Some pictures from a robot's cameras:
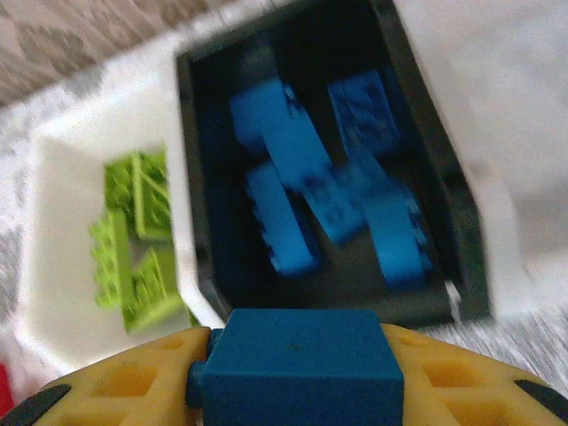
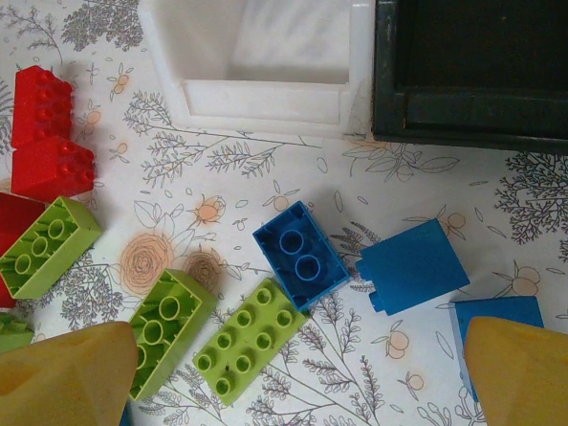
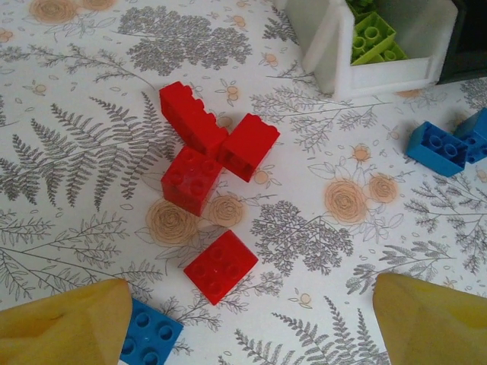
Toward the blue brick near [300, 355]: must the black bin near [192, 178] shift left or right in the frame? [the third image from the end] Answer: right
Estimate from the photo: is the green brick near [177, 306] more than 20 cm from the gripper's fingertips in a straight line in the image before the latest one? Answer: nope
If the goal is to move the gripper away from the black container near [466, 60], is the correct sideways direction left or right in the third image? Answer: left
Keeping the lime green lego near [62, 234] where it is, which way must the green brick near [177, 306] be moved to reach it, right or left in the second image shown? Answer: left
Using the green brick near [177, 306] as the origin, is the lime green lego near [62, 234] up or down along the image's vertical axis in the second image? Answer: up
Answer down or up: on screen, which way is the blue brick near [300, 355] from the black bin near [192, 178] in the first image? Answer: down
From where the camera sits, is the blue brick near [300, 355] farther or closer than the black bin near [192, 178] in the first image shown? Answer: closer
